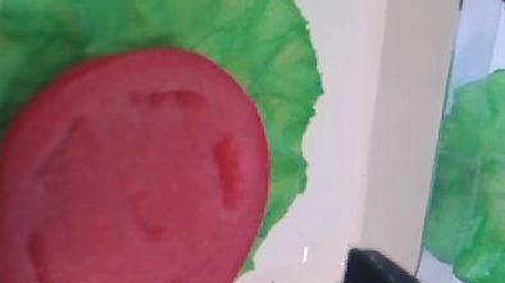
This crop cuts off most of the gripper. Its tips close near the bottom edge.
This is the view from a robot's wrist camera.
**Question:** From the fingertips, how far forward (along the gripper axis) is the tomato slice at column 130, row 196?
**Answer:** approx. 3.5 centimetres

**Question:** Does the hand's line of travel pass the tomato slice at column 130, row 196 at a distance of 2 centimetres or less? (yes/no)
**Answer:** yes

